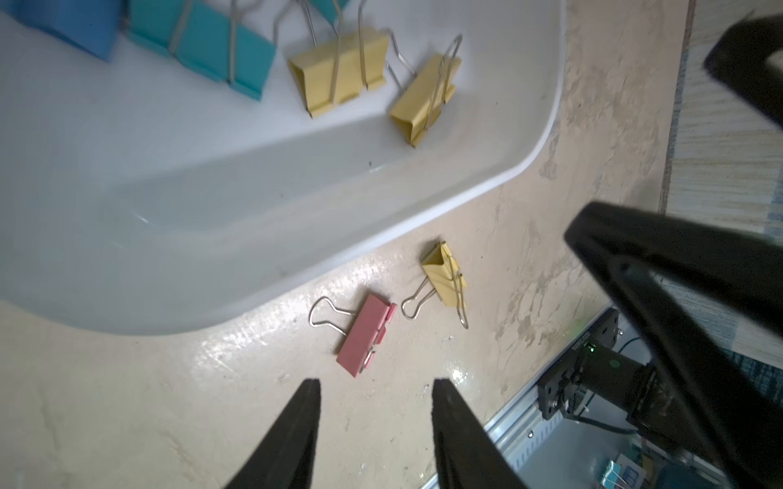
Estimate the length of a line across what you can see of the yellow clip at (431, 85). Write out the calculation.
True span ≈ 2.5 cm
Endpoints: (417, 75), (450, 100)
Apparent span = sqrt((450 - 417)^2 + (100 - 75)^2) = 41 px
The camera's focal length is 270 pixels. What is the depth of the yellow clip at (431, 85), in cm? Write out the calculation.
Depth = focal length * true span / apparent span = 270 * 2.5 / 41 = 16.5 cm
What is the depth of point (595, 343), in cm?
41.2
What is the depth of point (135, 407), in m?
0.139
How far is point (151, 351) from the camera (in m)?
0.137
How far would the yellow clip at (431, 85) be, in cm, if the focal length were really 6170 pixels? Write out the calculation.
Depth = focal length * true span / apparent span = 6170 * 2.5 / 41 = 376.2 cm
